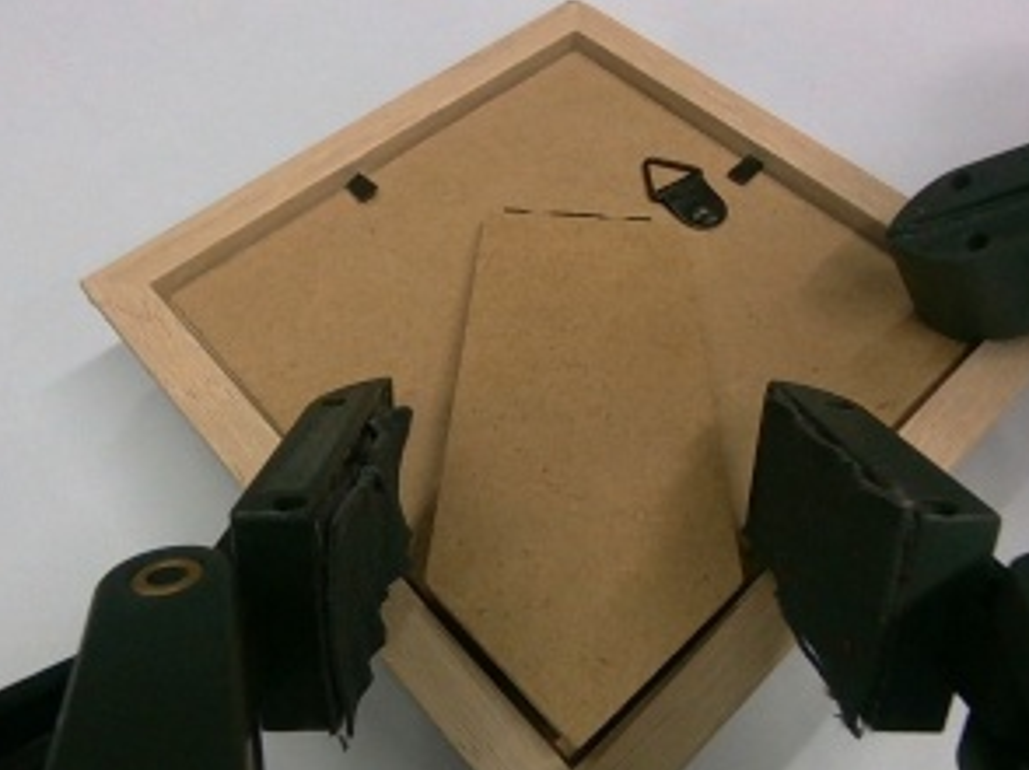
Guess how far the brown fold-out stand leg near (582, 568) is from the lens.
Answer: Depth: 9.9 centimetres.
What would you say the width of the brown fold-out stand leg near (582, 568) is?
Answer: About 3.6 centimetres across.
